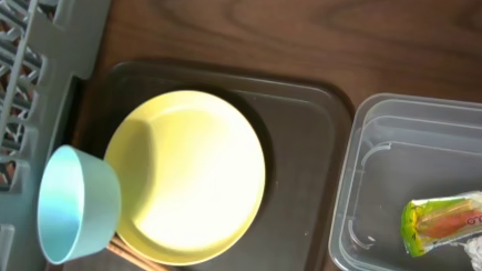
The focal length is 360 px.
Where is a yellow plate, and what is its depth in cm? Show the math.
Pixel: (184, 150)
Opposite edges: (173, 93), (201, 261)
Span in the image = sqrt((201 - 173)**2 + (261 - 93)**2) = 170 px
True span ~ 18.5 cm
Depth = focal length * true span / span in the image = 360 * 18.5 / 170 = 39.2 cm
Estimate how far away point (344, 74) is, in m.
0.369
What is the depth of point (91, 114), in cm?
44.4
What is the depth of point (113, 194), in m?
0.369
